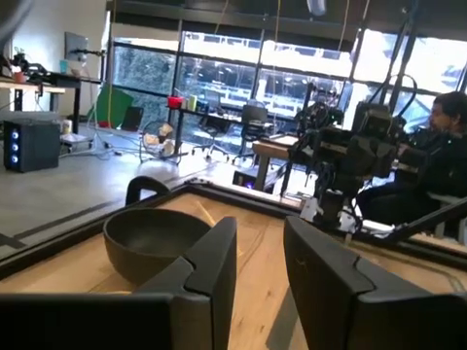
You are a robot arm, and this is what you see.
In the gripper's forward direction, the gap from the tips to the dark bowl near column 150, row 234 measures 35 cm.
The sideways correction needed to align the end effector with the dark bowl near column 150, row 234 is 14 cm to the left.
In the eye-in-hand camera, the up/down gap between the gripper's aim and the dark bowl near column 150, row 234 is 20 cm down.
